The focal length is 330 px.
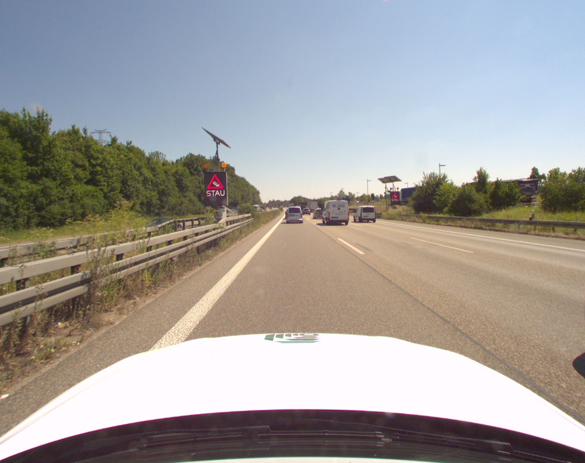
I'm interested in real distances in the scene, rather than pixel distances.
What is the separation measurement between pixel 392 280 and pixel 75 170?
152 feet

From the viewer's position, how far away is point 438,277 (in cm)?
762

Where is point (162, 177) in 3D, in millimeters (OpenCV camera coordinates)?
(-27591, -11460, 69783)

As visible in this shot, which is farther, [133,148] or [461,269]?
[133,148]

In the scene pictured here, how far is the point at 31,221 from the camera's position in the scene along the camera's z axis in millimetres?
33700

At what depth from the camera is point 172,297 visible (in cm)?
608

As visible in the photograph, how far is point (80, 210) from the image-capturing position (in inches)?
1621

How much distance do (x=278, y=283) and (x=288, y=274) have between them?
0.96m

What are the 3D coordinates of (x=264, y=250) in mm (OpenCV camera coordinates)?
(-1053, 704, 12855)

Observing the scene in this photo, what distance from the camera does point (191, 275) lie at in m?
8.26

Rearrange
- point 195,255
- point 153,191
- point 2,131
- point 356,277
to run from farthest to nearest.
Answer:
point 153,191 → point 2,131 → point 195,255 → point 356,277

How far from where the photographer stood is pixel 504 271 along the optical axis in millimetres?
8163

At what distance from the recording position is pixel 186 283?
7192 millimetres

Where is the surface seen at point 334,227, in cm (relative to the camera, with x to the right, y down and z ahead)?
(364, -38, 2852)

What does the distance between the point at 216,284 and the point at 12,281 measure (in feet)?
12.2

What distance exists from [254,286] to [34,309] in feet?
12.7

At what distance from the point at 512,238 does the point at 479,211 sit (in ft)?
53.5

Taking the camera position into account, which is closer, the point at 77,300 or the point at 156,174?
the point at 77,300

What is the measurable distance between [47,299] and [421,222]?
33.8 meters

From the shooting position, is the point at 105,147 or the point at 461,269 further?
the point at 105,147

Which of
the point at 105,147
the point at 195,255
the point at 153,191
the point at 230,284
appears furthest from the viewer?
the point at 153,191

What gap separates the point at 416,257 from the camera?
10.6m

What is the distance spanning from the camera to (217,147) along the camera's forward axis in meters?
20.8
